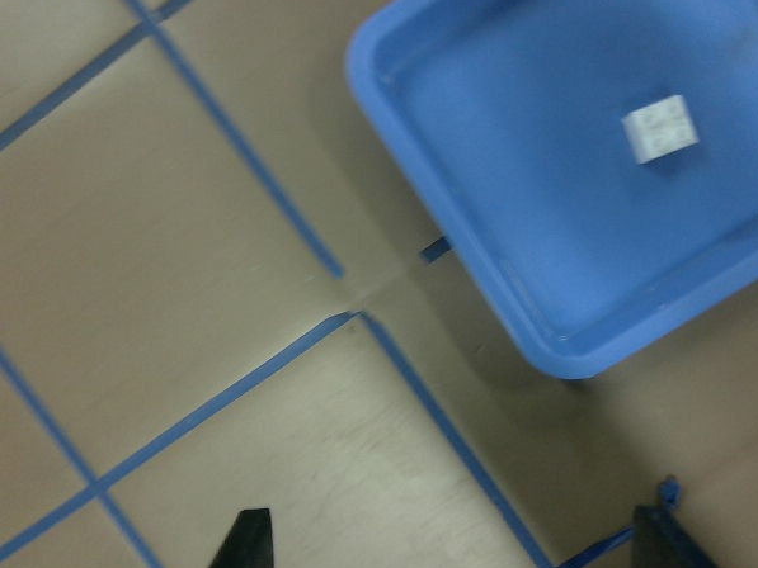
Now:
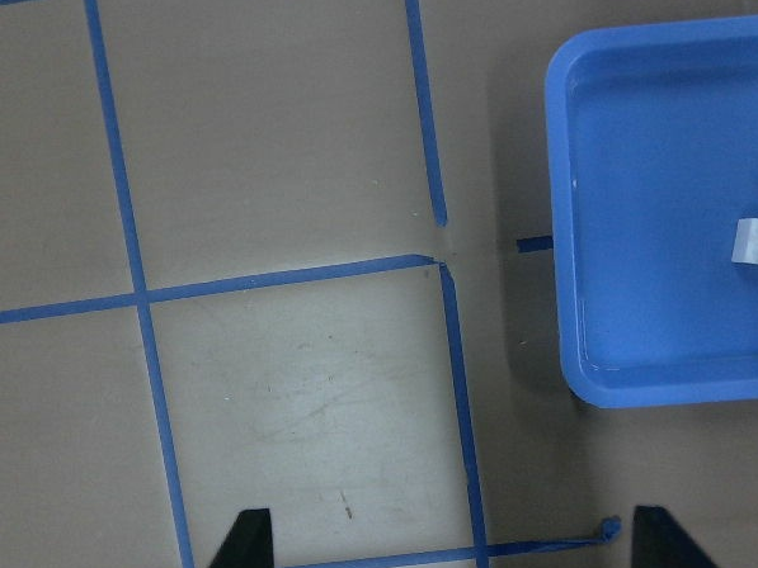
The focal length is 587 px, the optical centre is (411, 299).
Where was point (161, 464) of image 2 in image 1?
out of view
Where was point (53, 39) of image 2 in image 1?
out of view
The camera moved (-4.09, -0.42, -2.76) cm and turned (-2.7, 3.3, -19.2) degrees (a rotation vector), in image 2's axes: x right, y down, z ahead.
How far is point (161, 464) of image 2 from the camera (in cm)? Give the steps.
Match in image 1: out of view, so can't triangulate
Depth by eye ≈ 48.0 cm
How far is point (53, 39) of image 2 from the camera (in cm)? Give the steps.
Match in image 1: out of view, so can't triangulate
Depth by eye ≈ 44.9 cm
